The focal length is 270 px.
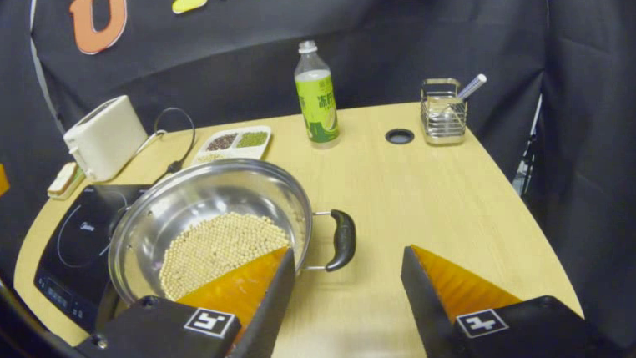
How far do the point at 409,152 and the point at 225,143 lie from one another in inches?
15.02

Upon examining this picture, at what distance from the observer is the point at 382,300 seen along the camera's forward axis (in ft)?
0.828

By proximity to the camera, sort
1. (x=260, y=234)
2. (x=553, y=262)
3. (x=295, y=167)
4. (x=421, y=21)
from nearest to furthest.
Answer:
1. (x=553, y=262)
2. (x=260, y=234)
3. (x=295, y=167)
4. (x=421, y=21)

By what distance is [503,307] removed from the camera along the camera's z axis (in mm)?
69

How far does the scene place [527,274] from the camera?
217 mm

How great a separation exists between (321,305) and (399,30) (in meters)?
0.699

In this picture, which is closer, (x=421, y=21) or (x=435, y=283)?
(x=435, y=283)

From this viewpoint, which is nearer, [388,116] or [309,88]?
[309,88]

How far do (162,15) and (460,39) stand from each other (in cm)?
87.4

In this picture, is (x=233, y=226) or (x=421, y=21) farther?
(x=421, y=21)

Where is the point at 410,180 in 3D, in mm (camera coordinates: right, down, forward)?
(138, 5, 390)

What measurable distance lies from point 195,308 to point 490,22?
33.42 inches

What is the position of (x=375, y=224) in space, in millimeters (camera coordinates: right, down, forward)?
(72, 68, 339)

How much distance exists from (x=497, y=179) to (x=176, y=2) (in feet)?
3.032

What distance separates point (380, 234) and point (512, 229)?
0.172 metres

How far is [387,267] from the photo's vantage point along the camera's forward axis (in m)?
0.285

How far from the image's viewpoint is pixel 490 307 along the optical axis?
3.01 inches

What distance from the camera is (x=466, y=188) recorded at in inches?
13.73

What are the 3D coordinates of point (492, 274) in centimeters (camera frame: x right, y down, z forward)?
(18.7, 12.8, 23.5)

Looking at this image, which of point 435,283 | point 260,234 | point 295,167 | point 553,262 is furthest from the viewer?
point 295,167

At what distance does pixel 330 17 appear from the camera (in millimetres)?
574

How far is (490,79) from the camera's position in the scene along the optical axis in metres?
0.619

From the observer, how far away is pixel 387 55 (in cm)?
62.9
